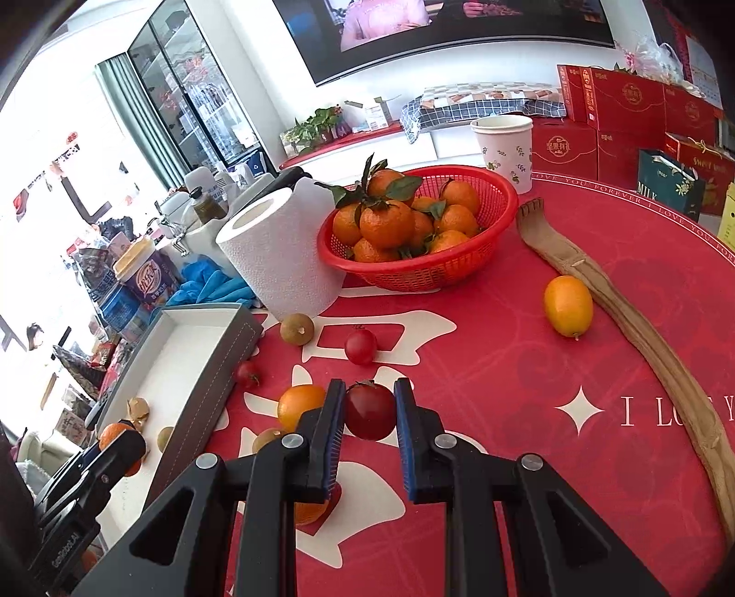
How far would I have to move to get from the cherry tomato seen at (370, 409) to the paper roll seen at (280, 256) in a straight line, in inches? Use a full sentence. The vector from the cherry tomato seen at (370, 409) to the paper roll seen at (280, 256) has a length of 5.6 in.
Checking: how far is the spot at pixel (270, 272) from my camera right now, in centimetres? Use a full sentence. The spot at pixel (270, 272) appears at a camera distance of 21.0 cm.
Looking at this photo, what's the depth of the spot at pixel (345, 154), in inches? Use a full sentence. The estimated depth of the spot at pixel (345, 154) from the camera is 59.3 in.
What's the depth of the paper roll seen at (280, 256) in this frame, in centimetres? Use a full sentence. In this image, the depth of the paper roll seen at (280, 256) is roughly 20.4 cm.
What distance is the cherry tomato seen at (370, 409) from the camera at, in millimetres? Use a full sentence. In camera coordinates, the cherry tomato seen at (370, 409) has a depth of 108 mm.
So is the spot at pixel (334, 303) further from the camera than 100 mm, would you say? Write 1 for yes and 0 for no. 1
